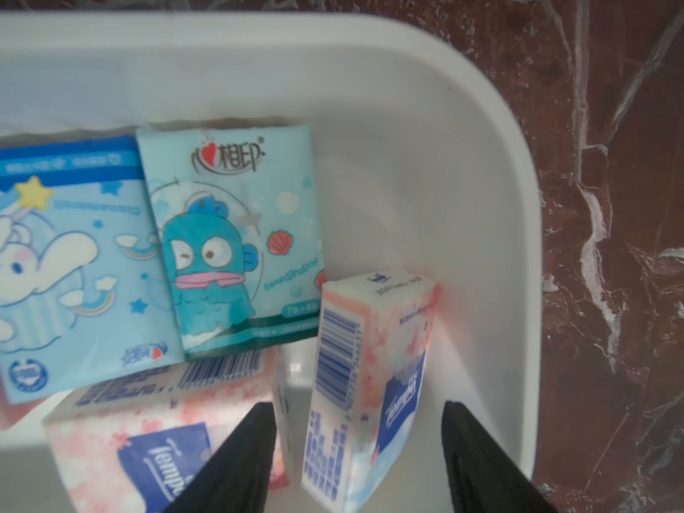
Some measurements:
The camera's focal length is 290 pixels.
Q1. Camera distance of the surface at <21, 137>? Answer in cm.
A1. about 8.8 centimetres

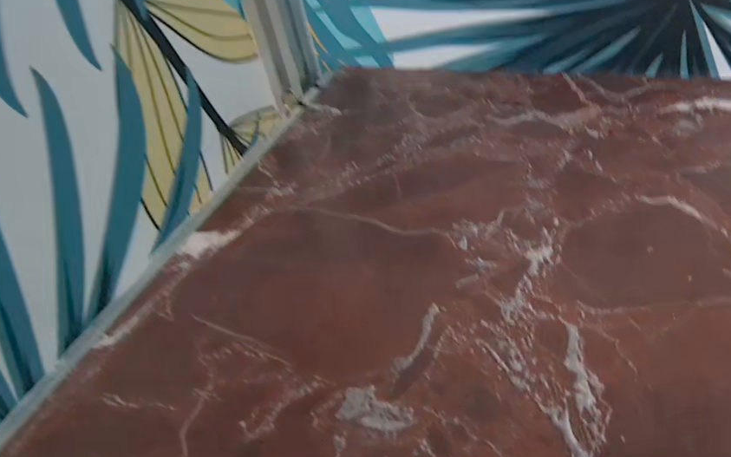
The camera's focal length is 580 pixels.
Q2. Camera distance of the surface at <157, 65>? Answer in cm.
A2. about 42.9 centimetres

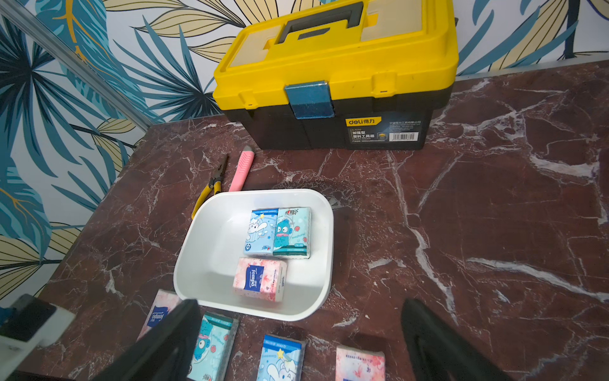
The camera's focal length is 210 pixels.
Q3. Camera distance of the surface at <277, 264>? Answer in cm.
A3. about 31.8 centimetres

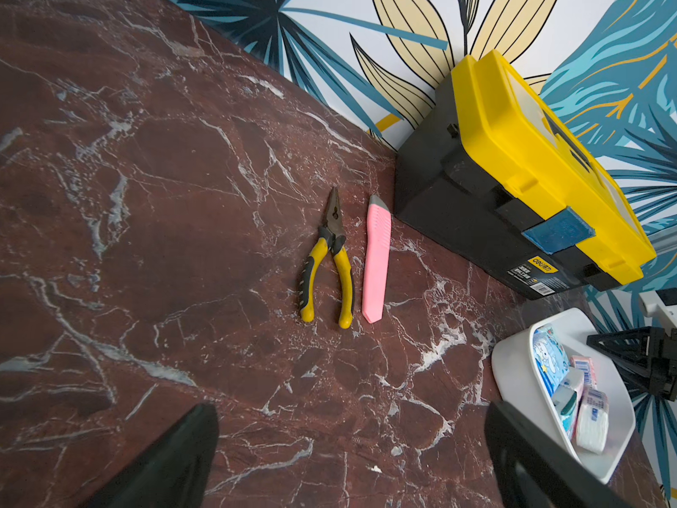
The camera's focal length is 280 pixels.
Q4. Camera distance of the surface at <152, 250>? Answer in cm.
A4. about 22.3 centimetres

